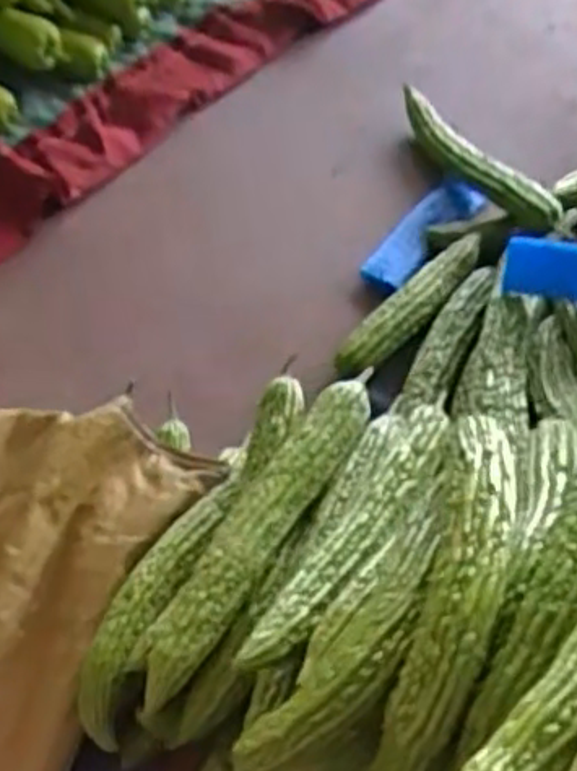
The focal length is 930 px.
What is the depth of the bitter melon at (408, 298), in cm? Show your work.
Edges: (336, 371), (480, 244)
Real size ~ 21.5 cm
Size in pixels = sqrt((480 - 336)**2 + (371 - 244)**2) = 192 px
Distance from the camera = focal length * real size / size in pixels = 930 * 21.5 / 192 = 104.1 cm
